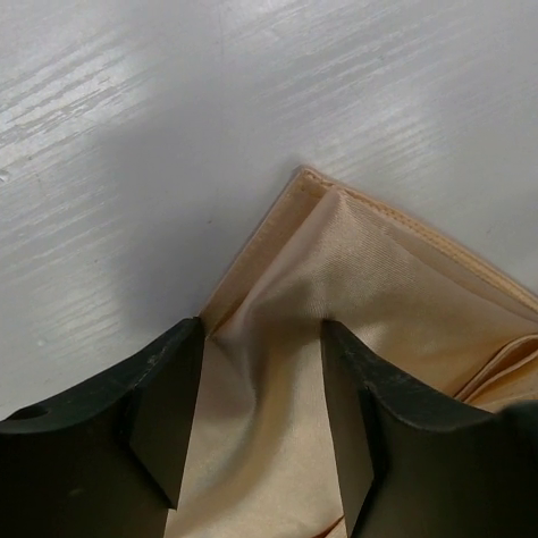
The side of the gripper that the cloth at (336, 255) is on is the right.
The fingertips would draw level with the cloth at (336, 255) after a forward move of 1.6 cm.
